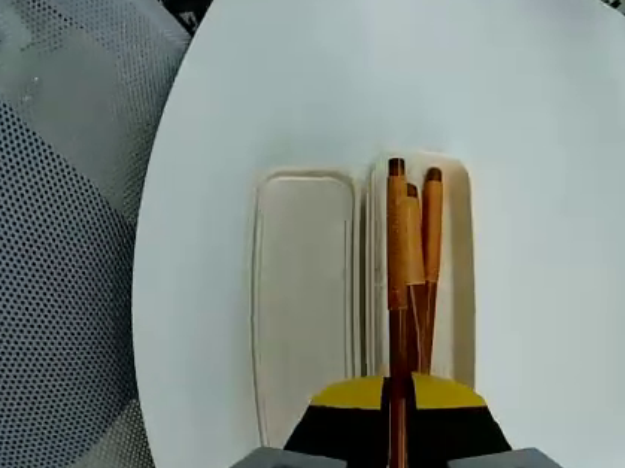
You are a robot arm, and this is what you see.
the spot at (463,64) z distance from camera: 18.6 cm.
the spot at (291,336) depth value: 15.6 cm.
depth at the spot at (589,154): 16.8 cm.
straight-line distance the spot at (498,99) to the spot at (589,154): 9.0 cm.
